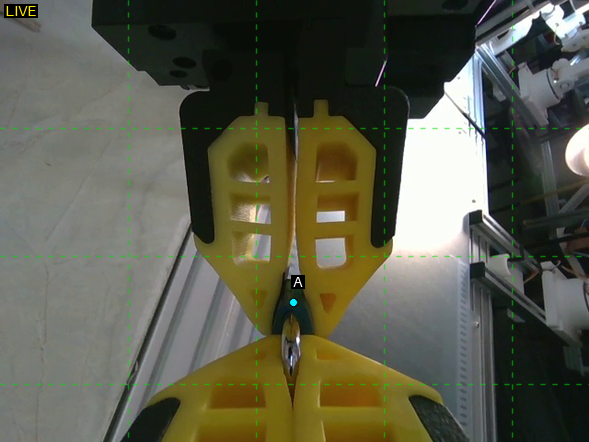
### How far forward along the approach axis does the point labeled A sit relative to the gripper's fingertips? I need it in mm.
roughly 8 millimeters

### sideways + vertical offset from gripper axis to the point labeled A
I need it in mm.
right by 0 millimeters; up by 11 millimeters

